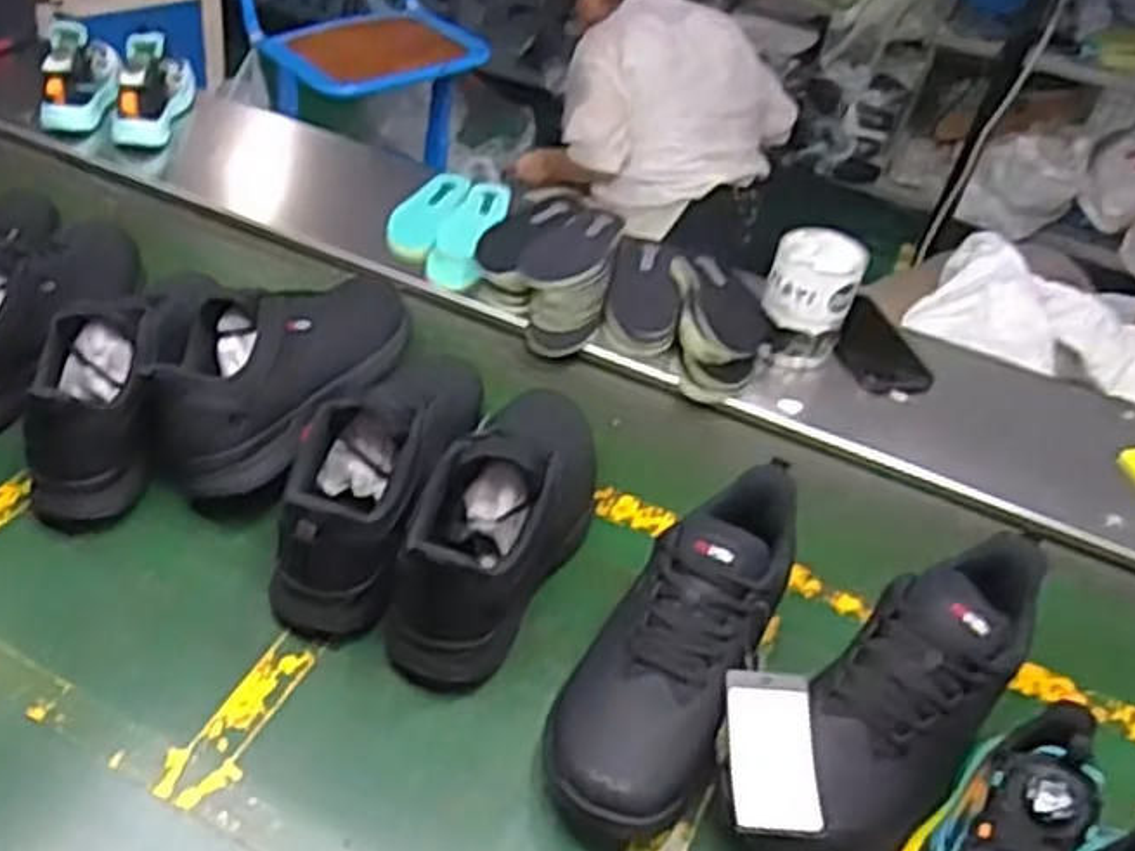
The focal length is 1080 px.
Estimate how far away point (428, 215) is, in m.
1.275
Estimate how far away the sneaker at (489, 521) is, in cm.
86.6
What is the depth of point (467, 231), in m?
1.231
